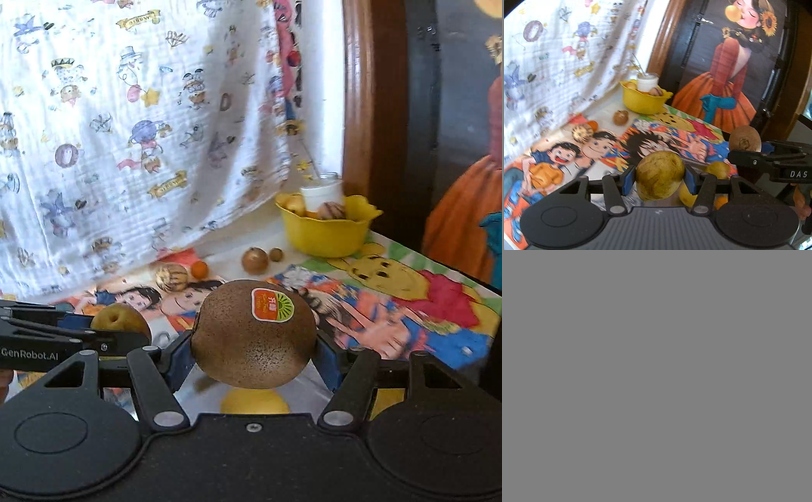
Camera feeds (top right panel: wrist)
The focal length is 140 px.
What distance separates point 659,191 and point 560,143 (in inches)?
11.54

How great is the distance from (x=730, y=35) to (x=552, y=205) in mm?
1041

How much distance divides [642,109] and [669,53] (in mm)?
498

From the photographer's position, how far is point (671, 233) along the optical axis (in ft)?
0.151

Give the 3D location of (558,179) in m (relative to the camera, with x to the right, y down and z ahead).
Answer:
(-0.189, 0.086, 0.208)

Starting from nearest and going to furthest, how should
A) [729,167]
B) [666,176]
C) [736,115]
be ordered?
[666,176] → [729,167] → [736,115]

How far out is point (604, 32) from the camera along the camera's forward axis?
266 mm

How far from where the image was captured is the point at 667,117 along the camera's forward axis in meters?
0.632

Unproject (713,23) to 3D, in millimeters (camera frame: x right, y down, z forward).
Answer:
(340, -697, 653)

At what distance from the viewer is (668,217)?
0.182ft

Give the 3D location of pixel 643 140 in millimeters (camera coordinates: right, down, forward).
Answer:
(-47, 19, 421)

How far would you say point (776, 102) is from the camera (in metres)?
0.786

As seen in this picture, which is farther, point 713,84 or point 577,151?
point 713,84

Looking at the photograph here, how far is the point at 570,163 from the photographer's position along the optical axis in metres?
0.254

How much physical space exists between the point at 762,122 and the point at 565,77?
1.193 meters

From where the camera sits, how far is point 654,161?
0.418 feet

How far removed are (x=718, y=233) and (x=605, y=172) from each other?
0.842 ft

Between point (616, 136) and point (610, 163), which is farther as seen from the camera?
point (616, 136)

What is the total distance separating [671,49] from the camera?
2.562 feet

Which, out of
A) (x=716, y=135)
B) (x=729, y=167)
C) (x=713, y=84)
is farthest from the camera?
(x=713, y=84)

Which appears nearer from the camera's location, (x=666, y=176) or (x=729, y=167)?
(x=666, y=176)

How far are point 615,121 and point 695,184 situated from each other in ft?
1.259

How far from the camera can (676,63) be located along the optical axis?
0.820m
